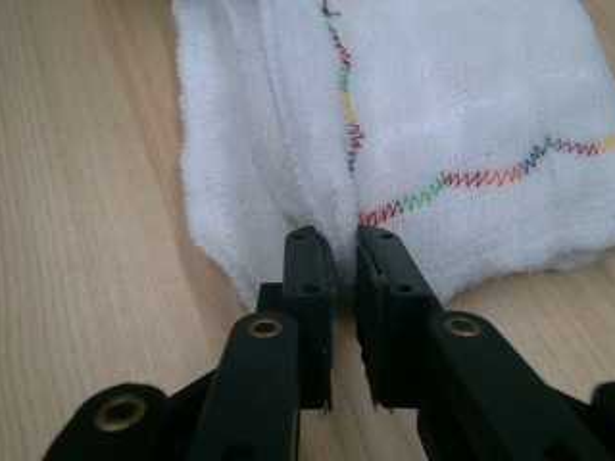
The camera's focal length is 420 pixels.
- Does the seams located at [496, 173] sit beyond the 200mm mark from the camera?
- nope
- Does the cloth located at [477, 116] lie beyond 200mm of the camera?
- nope
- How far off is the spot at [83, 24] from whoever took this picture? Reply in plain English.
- Around 165mm.
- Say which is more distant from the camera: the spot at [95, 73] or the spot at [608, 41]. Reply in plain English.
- The farther one is the spot at [608, 41].
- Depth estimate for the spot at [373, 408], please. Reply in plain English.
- It's roughly 111mm from the lens.
